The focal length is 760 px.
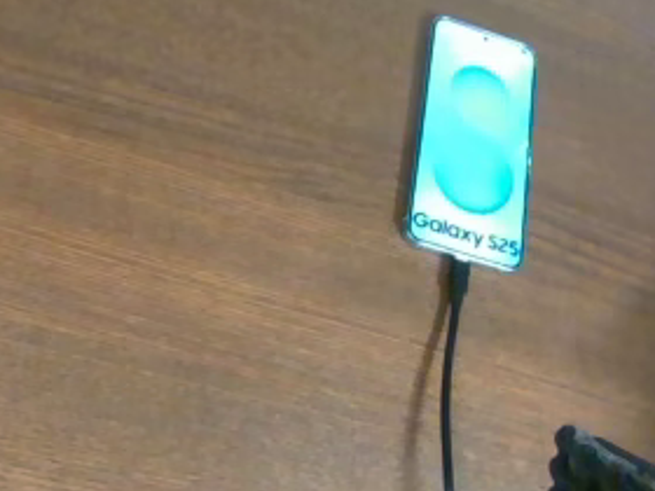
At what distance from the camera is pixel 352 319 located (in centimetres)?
39.7

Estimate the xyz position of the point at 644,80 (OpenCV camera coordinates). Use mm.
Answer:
(204, -109, 529)

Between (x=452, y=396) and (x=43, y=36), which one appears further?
(x=452, y=396)

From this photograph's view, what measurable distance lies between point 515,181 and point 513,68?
7.3 cm

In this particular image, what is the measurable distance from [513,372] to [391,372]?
0.072 m

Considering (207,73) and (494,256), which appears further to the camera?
(494,256)

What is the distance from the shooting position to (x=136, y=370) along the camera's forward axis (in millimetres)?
345

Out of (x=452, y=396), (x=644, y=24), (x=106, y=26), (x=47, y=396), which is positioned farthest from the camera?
(x=644, y=24)

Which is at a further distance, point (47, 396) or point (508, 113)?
point (508, 113)

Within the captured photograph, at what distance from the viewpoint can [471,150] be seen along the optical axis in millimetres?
447

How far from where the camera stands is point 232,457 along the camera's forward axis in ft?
1.159

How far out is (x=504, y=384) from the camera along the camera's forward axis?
16.67 inches

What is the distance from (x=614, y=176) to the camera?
0.495 metres

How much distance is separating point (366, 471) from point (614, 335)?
17.4 cm

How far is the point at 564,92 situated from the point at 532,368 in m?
0.179

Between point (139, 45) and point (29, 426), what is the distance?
0.657 feet

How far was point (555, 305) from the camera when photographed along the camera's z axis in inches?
17.76

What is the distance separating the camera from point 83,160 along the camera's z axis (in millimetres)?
359

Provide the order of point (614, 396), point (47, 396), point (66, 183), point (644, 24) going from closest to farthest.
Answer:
point (47, 396) → point (66, 183) → point (614, 396) → point (644, 24)

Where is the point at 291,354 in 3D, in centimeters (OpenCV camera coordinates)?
(-1.9, 5.3, 37.8)

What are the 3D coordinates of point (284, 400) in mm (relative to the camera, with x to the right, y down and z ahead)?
(-22, 75, 371)

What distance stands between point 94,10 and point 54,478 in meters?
0.234

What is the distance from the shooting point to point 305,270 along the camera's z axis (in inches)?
15.48
